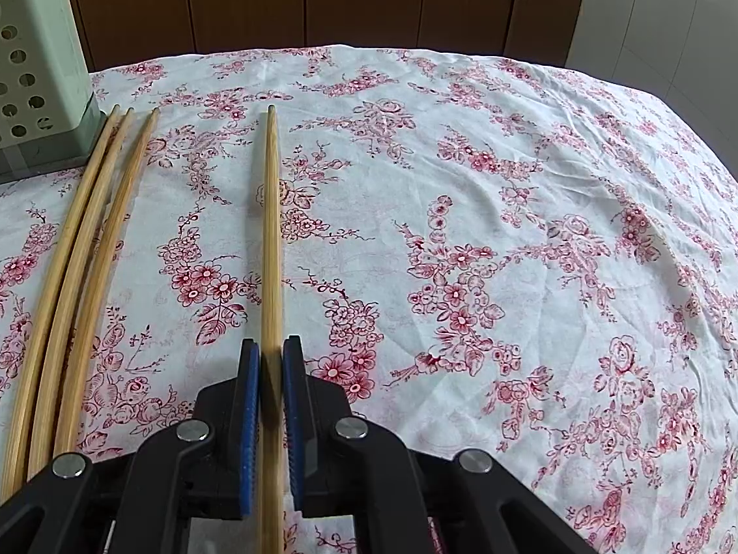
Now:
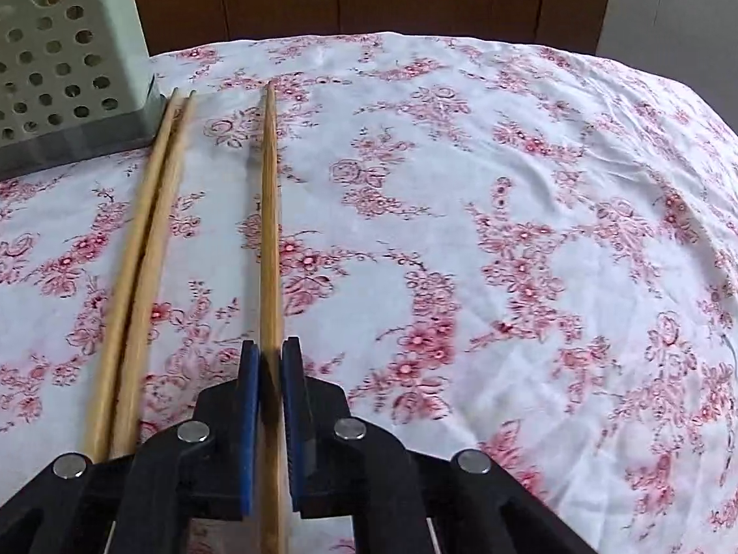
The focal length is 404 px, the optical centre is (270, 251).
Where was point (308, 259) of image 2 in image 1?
[224, 285]
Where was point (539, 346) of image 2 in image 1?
[470, 379]
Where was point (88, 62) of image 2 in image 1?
[23, 81]
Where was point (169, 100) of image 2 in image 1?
[108, 118]
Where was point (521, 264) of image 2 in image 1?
[455, 290]
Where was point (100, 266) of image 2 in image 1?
[27, 289]
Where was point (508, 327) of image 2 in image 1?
[435, 359]
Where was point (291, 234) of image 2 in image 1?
[210, 259]
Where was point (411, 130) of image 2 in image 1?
[348, 146]
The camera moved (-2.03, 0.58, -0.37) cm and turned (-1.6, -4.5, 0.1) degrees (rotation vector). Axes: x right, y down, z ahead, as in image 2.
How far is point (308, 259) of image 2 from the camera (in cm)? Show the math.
Match in image 1: (224, 285)
Lens distortion: small
Corrected for the turn = (224, 285) rotated by (1.6, 4.5, -0.1) degrees = (256, 274)
Shift in x = 256 - 308 = -52 px
Pixels from centre = 256 - 270 = -14 px
Depth = (focal length · move right - pixels from centre · move ahead) / shift = (404 · (-2.03) - (-14) · (-0.37)) / (-52) = (-820.12 - 5.18) / (-52) = -825.3 / (-52) = 15.9 cm
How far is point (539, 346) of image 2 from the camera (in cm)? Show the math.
Match in image 1: (470, 379)
Lens distortion: too large to triangulate
Estimated depth ≈ 12.0 cm
